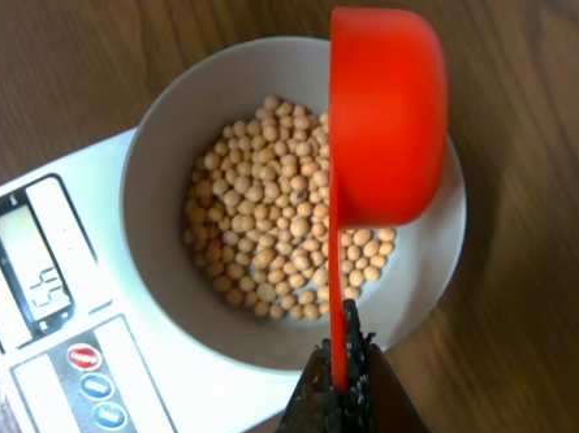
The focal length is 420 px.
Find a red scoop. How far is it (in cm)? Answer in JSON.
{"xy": [388, 86], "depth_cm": 9.8}
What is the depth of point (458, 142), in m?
0.25
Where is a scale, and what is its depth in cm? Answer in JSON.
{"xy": [117, 403], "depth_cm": 18.8}
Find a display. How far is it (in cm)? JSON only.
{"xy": [16, 226], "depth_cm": 19.4}
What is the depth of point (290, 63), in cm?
16.1
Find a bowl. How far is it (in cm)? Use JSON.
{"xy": [279, 65], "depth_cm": 16.2}
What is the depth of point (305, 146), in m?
0.18
